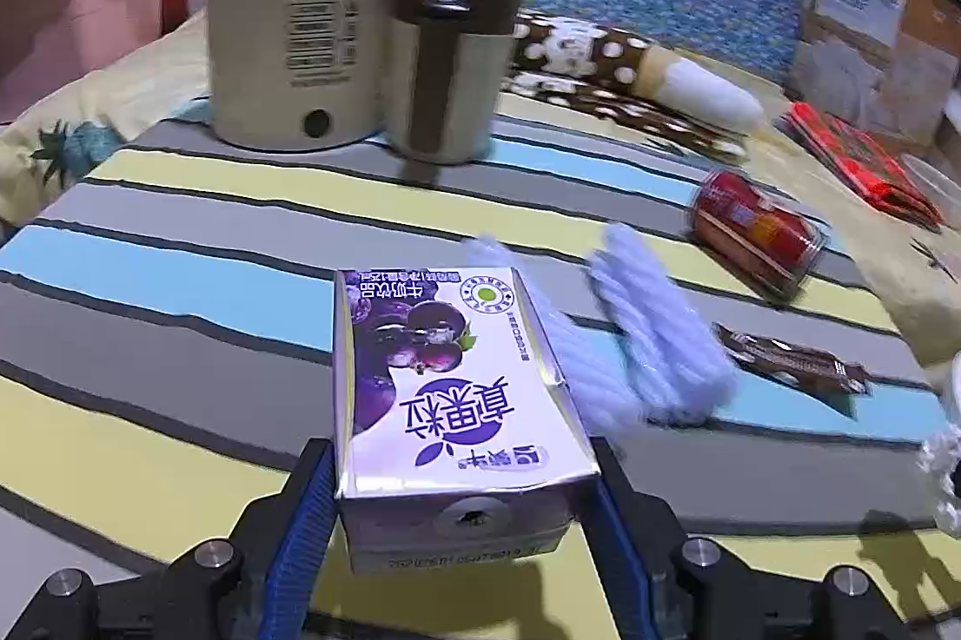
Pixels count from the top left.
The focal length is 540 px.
If you stood in front of the camera looking at it, would the kettle be on your left? Answer in JSON.
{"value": "no"}
Swinging the camera left or right would put the kettle farther from the centre of view. Which is it? Answer in JSON.
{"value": "right"}
